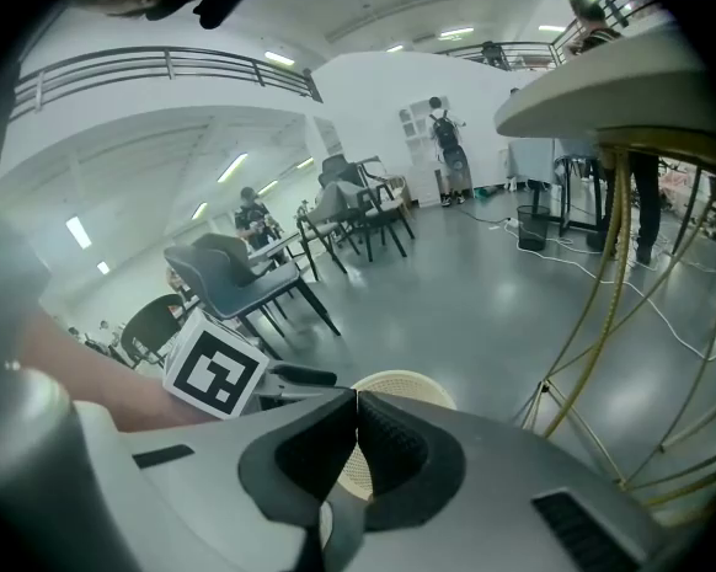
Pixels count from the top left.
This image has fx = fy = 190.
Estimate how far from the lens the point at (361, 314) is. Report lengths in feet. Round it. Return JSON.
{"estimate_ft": 4}

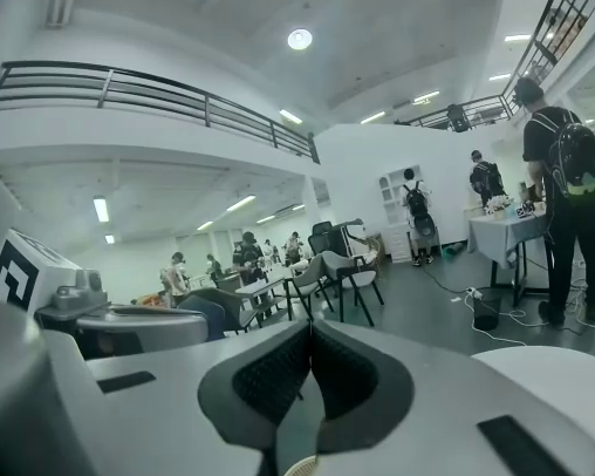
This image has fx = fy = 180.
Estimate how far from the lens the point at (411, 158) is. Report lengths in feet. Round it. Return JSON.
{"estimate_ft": 11}

